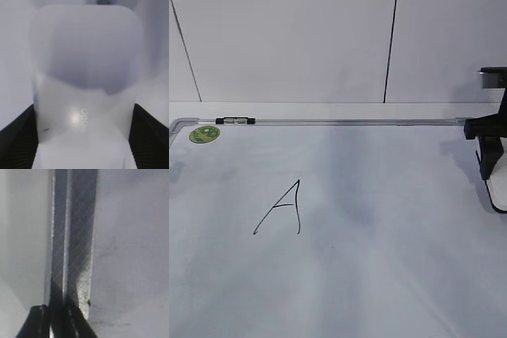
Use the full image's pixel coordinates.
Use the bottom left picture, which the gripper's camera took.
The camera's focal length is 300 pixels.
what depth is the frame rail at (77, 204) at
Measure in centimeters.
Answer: That's 11.0 cm.
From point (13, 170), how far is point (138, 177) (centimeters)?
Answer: 4.4 cm
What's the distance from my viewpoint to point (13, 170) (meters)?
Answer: Close to 0.105 m.
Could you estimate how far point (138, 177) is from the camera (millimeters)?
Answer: It's 110 mm away.
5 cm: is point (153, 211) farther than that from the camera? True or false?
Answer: True
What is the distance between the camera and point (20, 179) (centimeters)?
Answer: Its depth is about 10.6 cm.
